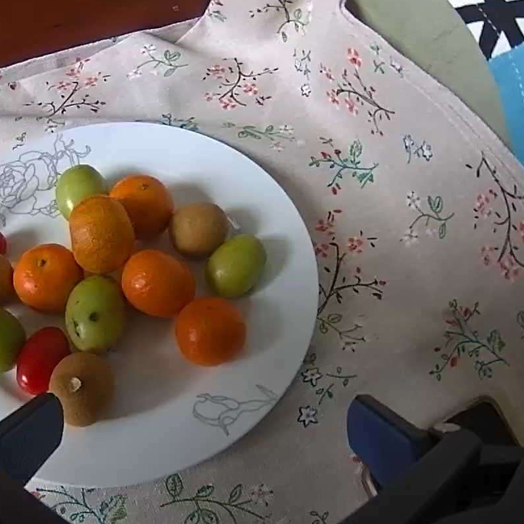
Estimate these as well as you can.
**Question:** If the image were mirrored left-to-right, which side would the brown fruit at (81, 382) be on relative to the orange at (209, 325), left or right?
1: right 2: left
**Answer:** 1

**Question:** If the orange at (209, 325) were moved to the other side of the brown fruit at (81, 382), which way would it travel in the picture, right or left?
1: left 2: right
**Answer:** 1

